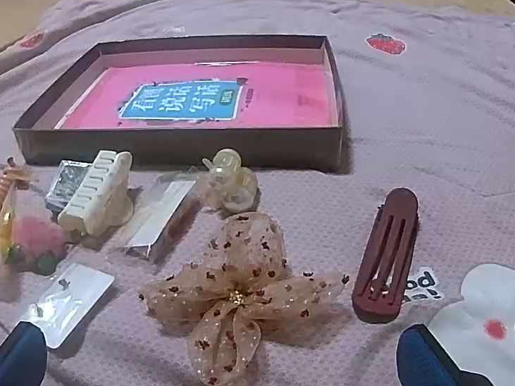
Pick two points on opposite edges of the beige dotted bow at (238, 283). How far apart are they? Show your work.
Physical size ≈ 6.9 cm
Endpoints: (207, 243), (278, 333)
Apparent size = √((278 − 207)² + (333 − 243)²) = 115 px
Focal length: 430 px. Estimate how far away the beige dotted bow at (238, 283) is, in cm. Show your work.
Distance = focal length × physical size / apparent size = 430 × 6.9 / 115 = 25.8 cm
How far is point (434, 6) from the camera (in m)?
0.708
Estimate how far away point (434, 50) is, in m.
0.522
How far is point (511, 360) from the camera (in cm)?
20.6
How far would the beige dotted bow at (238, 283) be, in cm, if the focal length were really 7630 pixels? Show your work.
Distance = focal length × physical size / apparent size = 7630 × 6.9 / 115 = 457.8 cm
